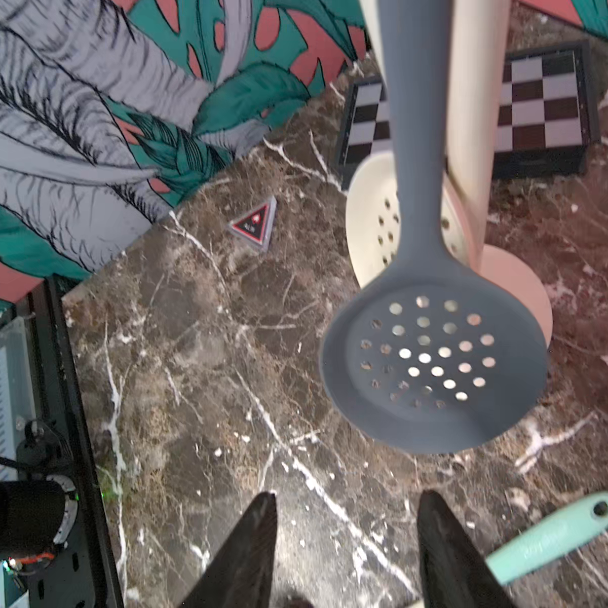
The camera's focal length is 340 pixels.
* **tool tip to the grey skimmer at (432, 364) (centimetres):** 7.3
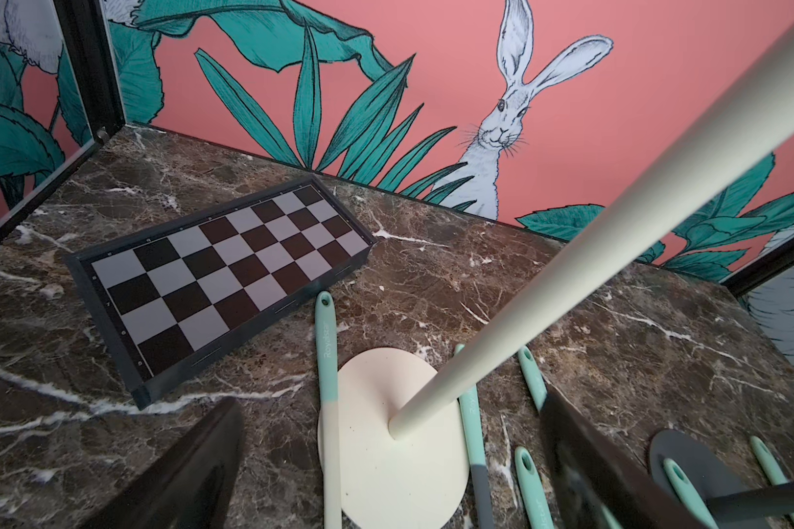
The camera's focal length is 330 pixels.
* **tool tip to the cream rack at (385, 449) (centimetres):** 21.8
